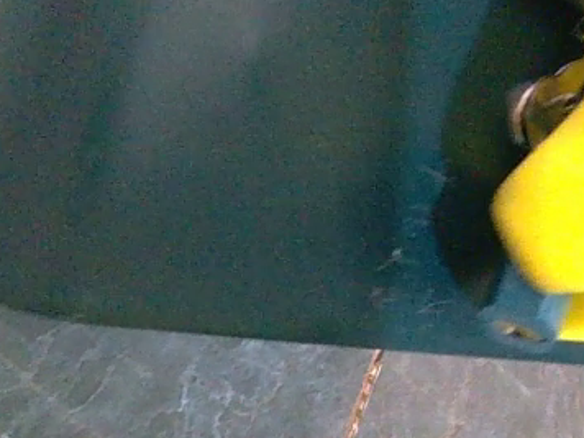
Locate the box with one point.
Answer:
(196,107)

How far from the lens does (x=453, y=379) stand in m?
0.249

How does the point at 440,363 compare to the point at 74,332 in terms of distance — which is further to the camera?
the point at 440,363

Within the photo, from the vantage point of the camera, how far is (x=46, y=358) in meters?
0.165

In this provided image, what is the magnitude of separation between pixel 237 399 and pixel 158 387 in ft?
0.082

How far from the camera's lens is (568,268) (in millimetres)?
78

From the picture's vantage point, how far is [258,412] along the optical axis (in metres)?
0.191

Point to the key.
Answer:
(353, 427)

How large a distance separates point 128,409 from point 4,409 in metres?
0.031

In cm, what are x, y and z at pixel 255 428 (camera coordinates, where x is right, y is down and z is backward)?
(-1.1, 6.2, -18.7)

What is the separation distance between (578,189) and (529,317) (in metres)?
0.020

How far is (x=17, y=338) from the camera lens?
164 millimetres

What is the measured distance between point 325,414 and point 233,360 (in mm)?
36

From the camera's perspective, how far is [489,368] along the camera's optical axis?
267 millimetres

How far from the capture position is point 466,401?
0.246 meters

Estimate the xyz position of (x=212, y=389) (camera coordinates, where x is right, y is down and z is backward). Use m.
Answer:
(-0.023, 0.050, -0.187)

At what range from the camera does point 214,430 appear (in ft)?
0.588
